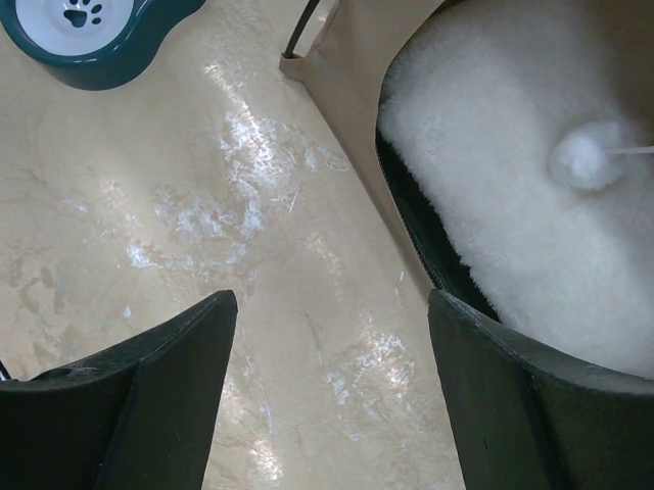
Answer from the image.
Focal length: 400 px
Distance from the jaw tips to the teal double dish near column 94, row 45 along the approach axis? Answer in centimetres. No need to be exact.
25 cm
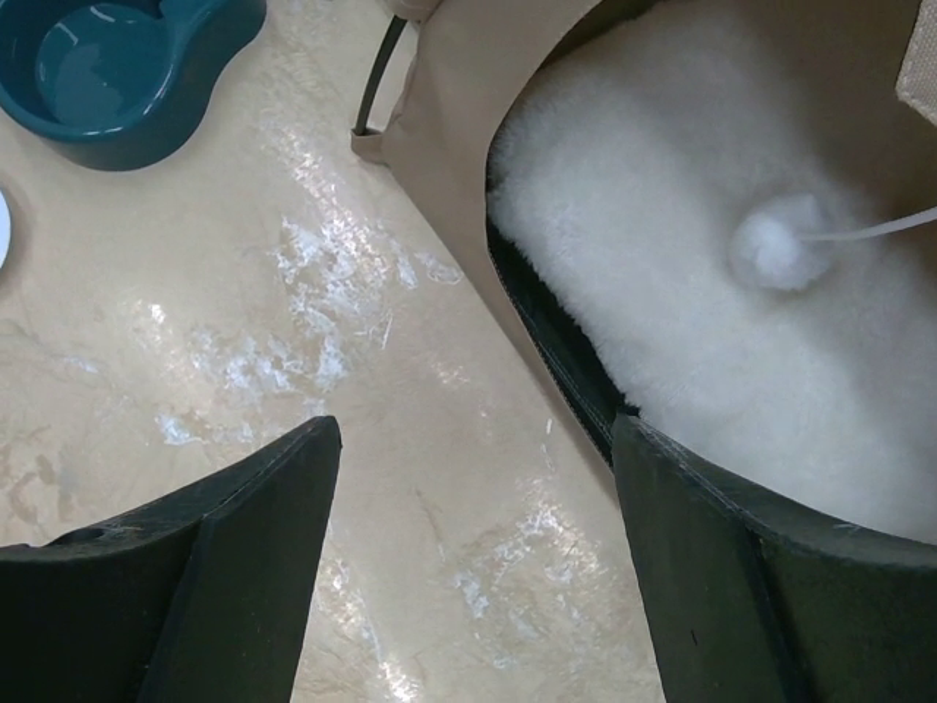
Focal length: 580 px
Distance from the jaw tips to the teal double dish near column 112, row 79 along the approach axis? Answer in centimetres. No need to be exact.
27 cm
